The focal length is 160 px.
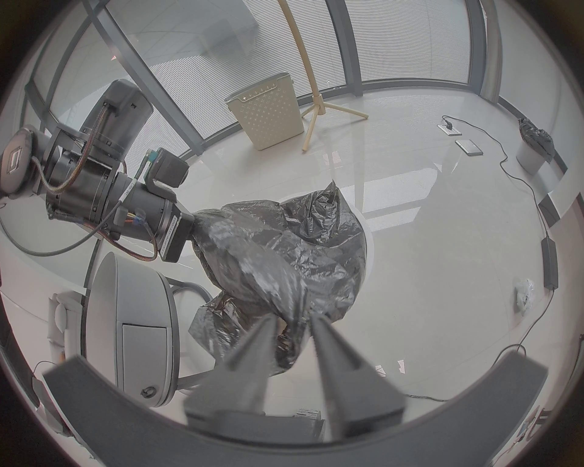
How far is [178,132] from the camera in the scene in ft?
3.408

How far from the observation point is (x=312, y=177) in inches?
25.91

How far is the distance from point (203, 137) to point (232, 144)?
464 mm

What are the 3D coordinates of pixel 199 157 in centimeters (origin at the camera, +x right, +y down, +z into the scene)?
(-87.7, -71.4, 126.6)

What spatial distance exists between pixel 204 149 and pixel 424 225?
1.750 metres

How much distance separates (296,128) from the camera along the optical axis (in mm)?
826

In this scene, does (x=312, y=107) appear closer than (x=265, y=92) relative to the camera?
No

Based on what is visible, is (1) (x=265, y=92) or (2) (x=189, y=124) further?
(2) (x=189, y=124)

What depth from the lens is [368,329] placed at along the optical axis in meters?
0.349

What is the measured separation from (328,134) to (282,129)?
0.268 meters

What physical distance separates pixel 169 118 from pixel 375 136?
1.540 meters

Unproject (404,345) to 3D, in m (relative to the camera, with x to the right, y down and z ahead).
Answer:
(0.288, 0.290, 0.296)

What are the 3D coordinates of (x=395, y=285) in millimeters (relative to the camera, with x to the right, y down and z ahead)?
(285, 144, 375)

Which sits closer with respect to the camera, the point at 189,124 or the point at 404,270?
the point at 404,270

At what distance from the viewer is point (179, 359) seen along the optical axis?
274 mm

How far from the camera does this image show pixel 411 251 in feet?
1.302

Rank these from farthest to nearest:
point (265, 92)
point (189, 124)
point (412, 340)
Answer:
point (189, 124) > point (265, 92) > point (412, 340)

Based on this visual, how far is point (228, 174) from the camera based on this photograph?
90.6 centimetres

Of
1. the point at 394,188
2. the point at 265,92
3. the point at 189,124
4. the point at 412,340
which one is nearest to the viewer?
the point at 412,340

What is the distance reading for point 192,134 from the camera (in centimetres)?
115.4

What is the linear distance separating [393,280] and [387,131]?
745mm

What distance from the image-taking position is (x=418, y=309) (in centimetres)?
32.4

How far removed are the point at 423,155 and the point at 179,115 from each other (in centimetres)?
176.8
